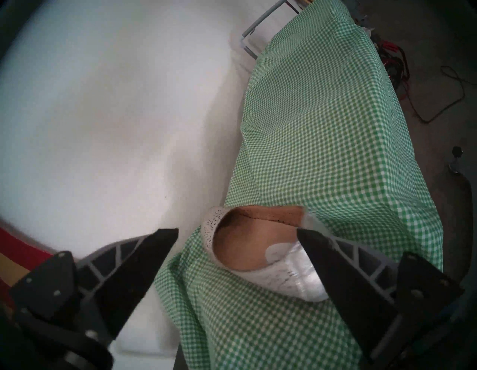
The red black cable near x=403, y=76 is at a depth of 102 cm.
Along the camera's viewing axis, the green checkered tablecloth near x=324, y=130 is 22 cm out.
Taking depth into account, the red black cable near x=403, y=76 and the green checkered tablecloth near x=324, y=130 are 153 cm apart.
